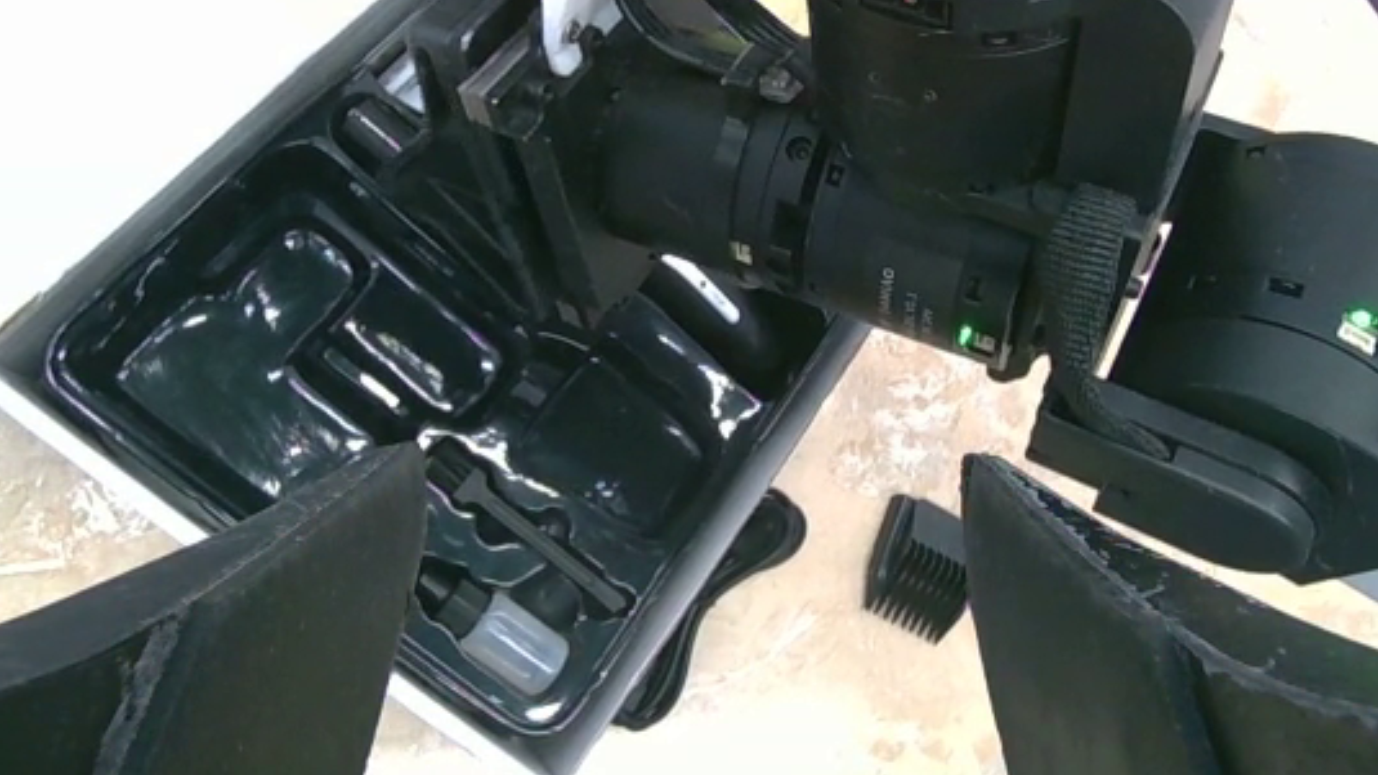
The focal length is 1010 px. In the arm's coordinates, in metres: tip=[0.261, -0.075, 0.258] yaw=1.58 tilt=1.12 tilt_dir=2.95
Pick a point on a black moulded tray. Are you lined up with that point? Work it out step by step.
Black moulded tray: at (292, 315)
Going straight down, the gripper lands at: (476, 508)
Error right in the image ≈ -0.061 m
Error up in the image ≈ 0.067 m
Image right, in the arm's axes = (cos(yaw), sin(yaw)) = (cos(1.58), sin(1.58)) = (-0.009, 1.000)
Image up, in the arm's axes = (-sin(yaw), cos(yaw)) = (-1.000, -0.009)
Move = error right * image right + error up * image up = -0.061 * (-0.009, 1.000) + 0.067 * (-1.000, -0.009) = (-0.066, -0.062) m
Goal = tip + move = (0.261, -0.075) + (-0.066, -0.062) = (0.195, -0.137) m
Length of the move = sqrt((-0.066)^2 + (-0.062)^2) = 0.091 m
Lined up (within 0.02 m)? 0.091 >= 0.02, so no
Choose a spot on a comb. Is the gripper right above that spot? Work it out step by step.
Comb: at (915, 572)
Going straight down, the gripper lands at: (476, 508)
Error right in the image ≈ 0.194 m
Error up in the image ≈ -0.022 m
Image right, in the arm's axes = (cos(yaw), sin(yaw)) = (cos(1.58), sin(1.58)) = (-0.009, 1.000)
Image up, in the arm's axes = (-sin(yaw), cos(yaw)) = (-1.000, -0.009)
Move = error right * image right + error up * image up = 0.194 * (-0.009, 1.000) + (-0.022) * (-1.000, -0.009) = (0.020, 0.194) m
Goal = tip + move = (0.261, -0.075) + (0.020, 0.194) = (0.281, 0.119) m
Length of the move = sqrt(0.020^2 + 0.194^2) = 0.195 m
Lined up (within 0.02 m)? 0.195 >= 0.02, so no
